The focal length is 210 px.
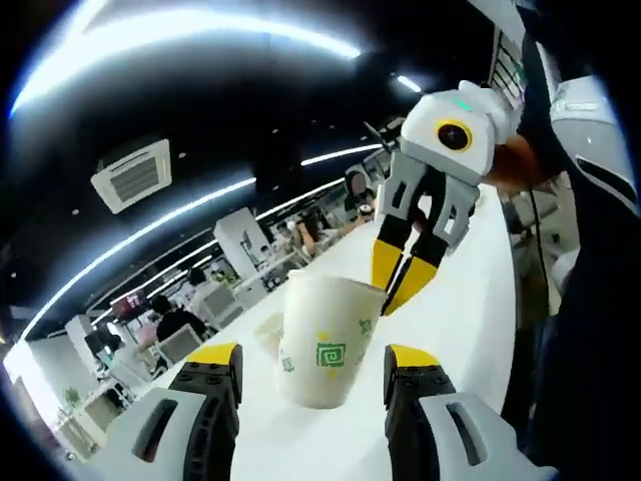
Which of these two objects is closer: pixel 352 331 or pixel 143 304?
pixel 352 331

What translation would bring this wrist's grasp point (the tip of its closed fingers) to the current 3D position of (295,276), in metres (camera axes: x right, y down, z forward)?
(-0.011, -0.036, 0.005)

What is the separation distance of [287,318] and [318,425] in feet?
0.620

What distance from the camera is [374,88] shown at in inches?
115.60

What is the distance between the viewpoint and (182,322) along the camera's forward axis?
1796mm

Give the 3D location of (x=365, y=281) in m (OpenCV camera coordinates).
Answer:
(0.132, 0.082, 0.581)

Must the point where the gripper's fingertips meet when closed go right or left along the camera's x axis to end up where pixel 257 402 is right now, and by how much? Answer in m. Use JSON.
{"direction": "left", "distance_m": 0.104}

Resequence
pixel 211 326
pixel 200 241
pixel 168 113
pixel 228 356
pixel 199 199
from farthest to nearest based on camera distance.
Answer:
pixel 200 241 > pixel 199 199 > pixel 211 326 > pixel 168 113 > pixel 228 356

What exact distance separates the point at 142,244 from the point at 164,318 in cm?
310.8

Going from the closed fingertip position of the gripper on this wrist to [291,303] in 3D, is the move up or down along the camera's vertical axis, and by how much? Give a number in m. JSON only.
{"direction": "up", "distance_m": 0.019}

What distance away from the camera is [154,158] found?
164.1 centimetres

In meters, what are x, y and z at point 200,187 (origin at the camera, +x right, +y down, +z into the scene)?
(-2.067, -1.129, 3.243)

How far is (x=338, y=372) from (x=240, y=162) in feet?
12.711

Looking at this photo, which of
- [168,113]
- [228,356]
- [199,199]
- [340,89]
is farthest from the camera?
[199,199]

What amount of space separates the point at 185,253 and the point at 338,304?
6.733 m

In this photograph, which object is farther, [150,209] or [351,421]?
[150,209]

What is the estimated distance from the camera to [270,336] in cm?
24.4

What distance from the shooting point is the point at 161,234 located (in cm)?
392.6

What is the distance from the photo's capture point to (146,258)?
4.329m

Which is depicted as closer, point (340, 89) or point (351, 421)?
point (351, 421)

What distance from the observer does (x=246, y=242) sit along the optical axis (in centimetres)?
438.1

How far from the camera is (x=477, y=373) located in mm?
142

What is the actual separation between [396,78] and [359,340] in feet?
14.601

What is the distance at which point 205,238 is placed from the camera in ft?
19.238

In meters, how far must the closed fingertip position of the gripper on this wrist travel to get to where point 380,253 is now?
0.071

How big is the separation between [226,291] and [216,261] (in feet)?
13.423

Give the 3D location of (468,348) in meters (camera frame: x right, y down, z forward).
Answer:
(0.173, 0.111, 0.180)
